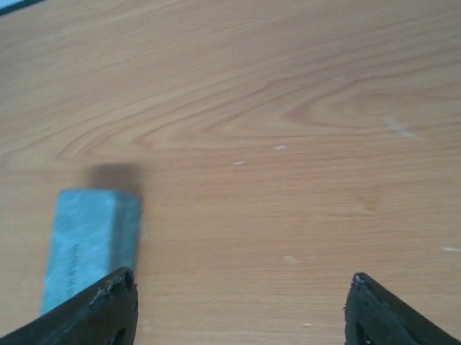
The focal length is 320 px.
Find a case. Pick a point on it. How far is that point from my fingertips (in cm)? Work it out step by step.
Where the fingertips would meet: at (243, 282), depth ≈ 9.6 cm
Case: at (87, 238), depth ≈ 25.3 cm
Forward = object depth − fingertip depth = 25.3 − 9.6 = 15.7 cm
Right of the fingertips ≈ -12.4 cm
Down from the fingertips ≈ 1.8 cm
Distance = √(forward² + right² + down²) = √(15.7² + (-12.4)² + 1.8²) = 20.1 cm
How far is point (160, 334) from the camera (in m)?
0.26
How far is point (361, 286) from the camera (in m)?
0.09
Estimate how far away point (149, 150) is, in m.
0.29
